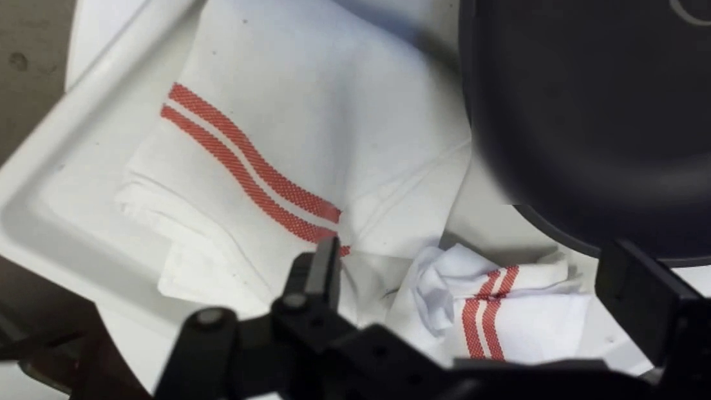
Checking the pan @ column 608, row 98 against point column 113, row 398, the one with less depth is the pan @ column 608, row 98.
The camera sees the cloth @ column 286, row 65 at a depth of 9.9 inches.
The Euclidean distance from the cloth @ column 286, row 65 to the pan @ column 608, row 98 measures 7.4 inches.
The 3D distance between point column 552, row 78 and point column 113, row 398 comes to 41.2 inches.
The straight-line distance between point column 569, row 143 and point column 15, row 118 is 47.1 inches.
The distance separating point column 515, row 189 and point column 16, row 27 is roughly 42.9 inches.
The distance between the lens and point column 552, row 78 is 10.4 inches.
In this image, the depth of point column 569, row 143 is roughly 11.4 inches.
